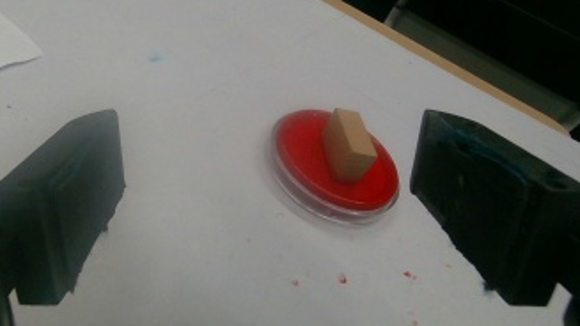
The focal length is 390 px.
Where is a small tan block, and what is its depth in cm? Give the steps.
Location: (348, 144)
Edges: (333, 113), (361, 177)
Apparent size = sqrt((361 - 333)**2 + (177 - 113)**2) = 70 px
Physical size ~ 3.8 cm
Distance = focal length * physical size / apparent size = 390 * 3.8 / 70 = 21.2 cm
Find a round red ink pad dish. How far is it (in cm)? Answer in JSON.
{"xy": [348, 204], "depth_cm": 19.8}
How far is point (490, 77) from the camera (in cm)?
156.2
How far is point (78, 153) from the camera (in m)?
0.075
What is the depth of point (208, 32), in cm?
31.6
